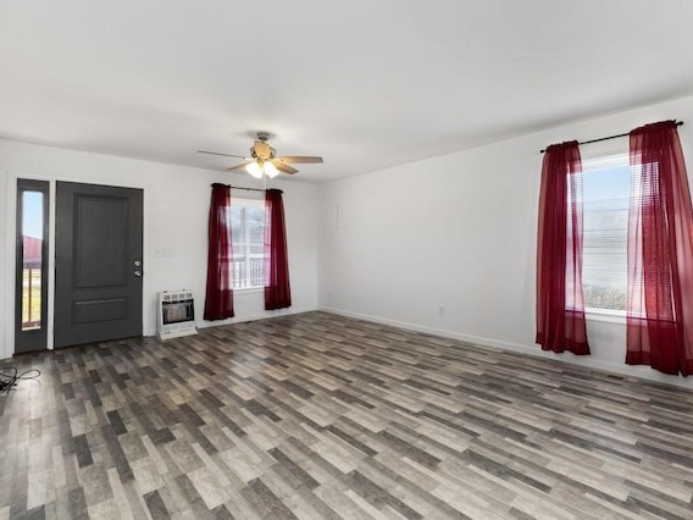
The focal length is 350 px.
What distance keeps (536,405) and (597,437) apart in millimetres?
507

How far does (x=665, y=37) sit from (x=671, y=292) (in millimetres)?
2085

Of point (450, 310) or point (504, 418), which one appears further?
point (450, 310)

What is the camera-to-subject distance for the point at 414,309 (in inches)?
214

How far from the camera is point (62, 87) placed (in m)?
2.89

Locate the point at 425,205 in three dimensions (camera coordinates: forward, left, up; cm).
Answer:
(521, -118, 81)

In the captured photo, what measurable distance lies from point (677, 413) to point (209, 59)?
4.36 meters

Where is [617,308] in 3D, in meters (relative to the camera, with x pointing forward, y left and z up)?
(3.50, -2.77, -0.49)

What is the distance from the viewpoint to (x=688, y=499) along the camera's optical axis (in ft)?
5.75

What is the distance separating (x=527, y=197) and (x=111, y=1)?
409 centimetres

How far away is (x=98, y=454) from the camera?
2.24 metres

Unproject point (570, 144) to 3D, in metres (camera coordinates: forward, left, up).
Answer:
(3.65, -2.38, 1.22)

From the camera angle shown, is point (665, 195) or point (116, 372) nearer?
point (665, 195)

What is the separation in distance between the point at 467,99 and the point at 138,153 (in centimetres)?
427

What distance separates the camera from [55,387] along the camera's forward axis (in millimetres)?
3356

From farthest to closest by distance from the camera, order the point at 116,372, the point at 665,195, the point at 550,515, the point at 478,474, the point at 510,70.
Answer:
1. the point at 116,372
2. the point at 665,195
3. the point at 510,70
4. the point at 478,474
5. the point at 550,515

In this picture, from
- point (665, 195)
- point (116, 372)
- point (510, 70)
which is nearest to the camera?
point (510, 70)

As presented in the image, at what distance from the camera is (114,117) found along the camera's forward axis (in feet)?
11.6

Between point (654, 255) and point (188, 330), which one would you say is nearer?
point (654, 255)

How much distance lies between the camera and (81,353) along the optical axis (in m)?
4.45

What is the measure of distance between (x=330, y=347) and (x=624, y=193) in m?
3.67

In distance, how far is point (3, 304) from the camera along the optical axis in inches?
168

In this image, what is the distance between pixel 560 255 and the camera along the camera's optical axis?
3.69 metres
